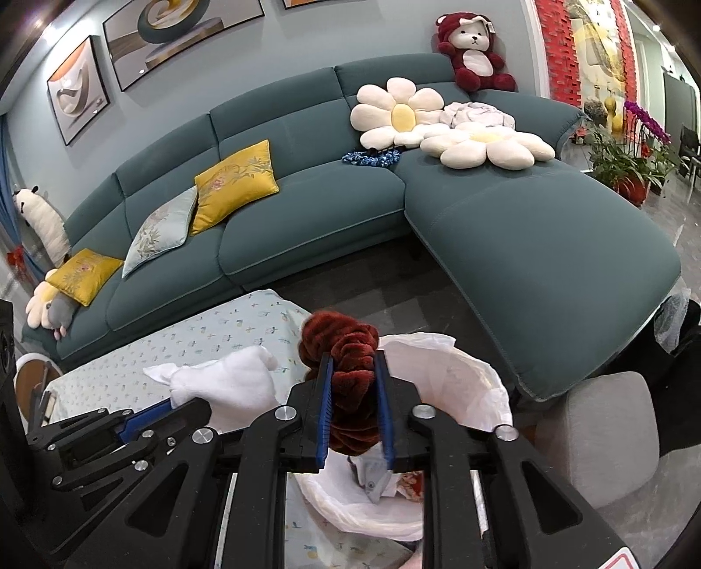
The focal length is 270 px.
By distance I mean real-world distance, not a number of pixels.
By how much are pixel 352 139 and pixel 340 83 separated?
14.45 inches

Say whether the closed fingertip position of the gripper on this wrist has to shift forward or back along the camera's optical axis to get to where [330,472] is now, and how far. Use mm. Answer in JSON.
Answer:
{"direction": "forward", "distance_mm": 188}

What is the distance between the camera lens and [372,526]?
193mm

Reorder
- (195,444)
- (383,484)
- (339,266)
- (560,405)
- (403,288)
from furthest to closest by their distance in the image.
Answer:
1. (339,266)
2. (403,288)
3. (560,405)
4. (383,484)
5. (195,444)

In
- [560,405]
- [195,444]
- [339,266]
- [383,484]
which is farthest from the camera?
[339,266]

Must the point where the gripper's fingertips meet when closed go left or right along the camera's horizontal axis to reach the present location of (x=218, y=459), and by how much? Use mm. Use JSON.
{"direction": "left", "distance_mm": 40}

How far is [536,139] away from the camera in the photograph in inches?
26.25

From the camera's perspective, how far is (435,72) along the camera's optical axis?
110.9 cm

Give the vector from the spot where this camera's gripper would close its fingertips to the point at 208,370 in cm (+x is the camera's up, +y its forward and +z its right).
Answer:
(-1.0, 1.7, -8.9)

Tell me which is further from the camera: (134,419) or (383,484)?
(383,484)

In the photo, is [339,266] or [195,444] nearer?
[195,444]

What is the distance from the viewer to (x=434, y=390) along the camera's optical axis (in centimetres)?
39.6

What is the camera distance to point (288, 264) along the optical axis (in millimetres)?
934

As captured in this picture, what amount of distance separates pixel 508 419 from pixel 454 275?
437mm

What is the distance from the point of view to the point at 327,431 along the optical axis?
8.0cm

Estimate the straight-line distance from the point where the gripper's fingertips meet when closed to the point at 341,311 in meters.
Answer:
0.938

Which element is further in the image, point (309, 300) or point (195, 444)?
point (309, 300)

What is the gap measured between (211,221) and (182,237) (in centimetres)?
14.3

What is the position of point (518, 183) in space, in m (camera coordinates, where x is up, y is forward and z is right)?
(0.317, 0.624, 0.473)

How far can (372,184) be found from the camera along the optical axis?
0.892 m

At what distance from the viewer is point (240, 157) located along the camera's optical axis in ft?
3.469

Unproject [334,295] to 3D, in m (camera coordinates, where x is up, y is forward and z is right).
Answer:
(-0.004, 1.137, -0.076)

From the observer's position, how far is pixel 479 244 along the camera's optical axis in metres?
0.548

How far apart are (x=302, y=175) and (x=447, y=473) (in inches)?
47.15

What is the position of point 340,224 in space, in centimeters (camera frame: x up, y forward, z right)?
(23.3, 88.1, -3.9)

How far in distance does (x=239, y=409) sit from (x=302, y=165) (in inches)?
49.81

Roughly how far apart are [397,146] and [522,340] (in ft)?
3.325
